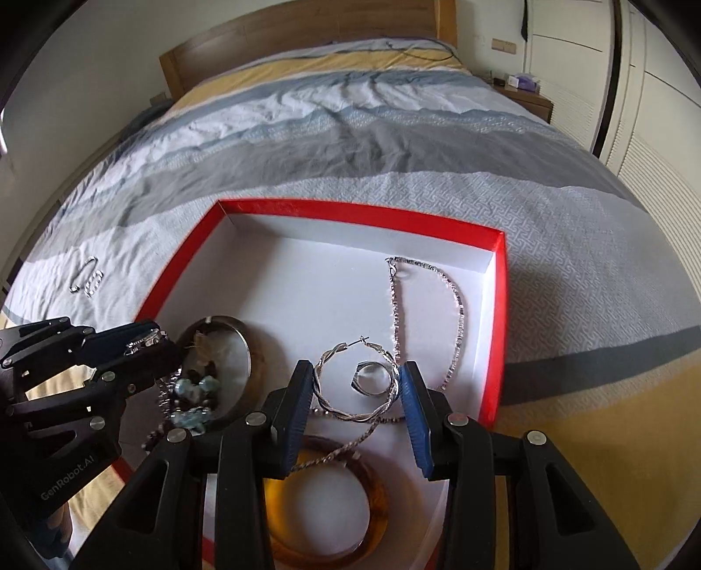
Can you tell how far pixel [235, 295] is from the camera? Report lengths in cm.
17.6 cm
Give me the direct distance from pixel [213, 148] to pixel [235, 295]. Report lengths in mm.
374 mm
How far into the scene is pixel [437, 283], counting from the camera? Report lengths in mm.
160 mm
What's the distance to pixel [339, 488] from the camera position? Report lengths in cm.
10.8 cm
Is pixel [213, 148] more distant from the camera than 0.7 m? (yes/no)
no
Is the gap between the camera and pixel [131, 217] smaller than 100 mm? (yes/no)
no
